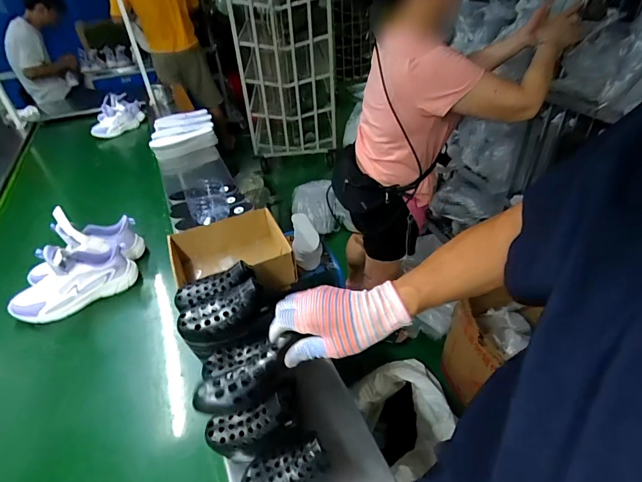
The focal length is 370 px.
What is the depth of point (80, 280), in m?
0.86
